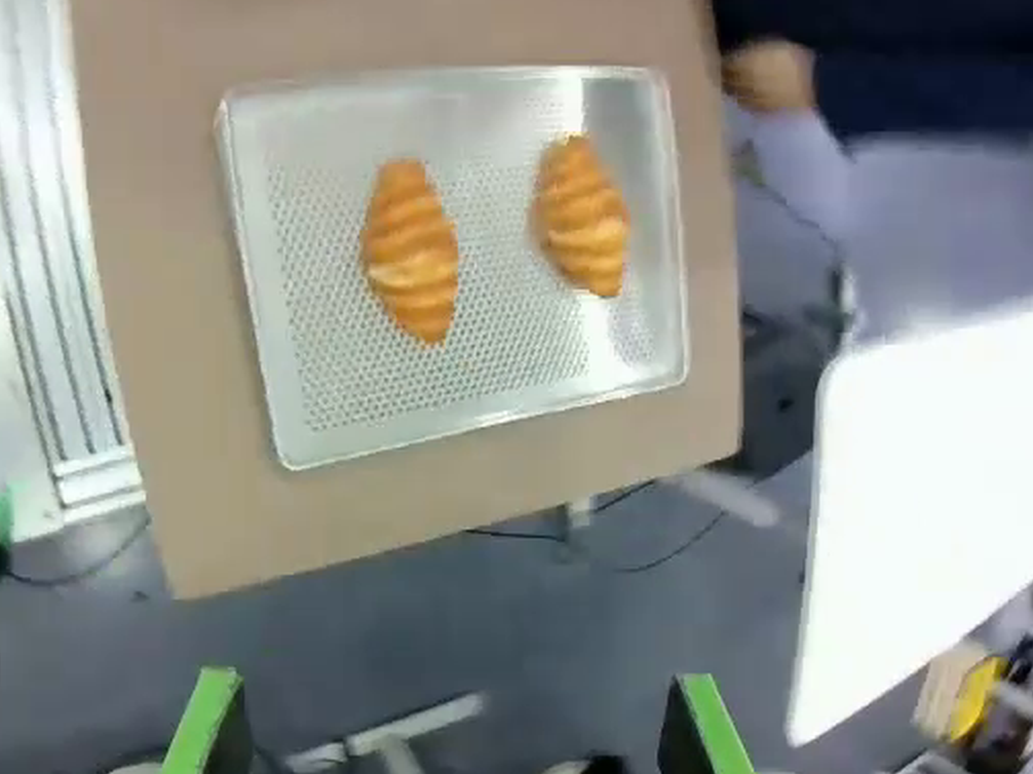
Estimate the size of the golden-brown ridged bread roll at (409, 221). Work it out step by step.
Real span ≈ 13.9 cm
Endpoints: (409, 161), (409, 333)
Apparent span = 333 - 161 = 172 px
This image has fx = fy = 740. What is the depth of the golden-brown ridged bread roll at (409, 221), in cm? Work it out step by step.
Distance = focal length * real span / apparent span = 740 * 13.9 / 172 = 59.8 cm
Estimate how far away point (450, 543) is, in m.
1.74
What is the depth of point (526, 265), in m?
0.63
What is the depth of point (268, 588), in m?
1.61
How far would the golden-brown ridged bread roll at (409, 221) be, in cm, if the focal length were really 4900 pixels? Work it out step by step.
Distance = focal length * real span / apparent span = 4900 * 13.9 / 172 = 396.0 cm
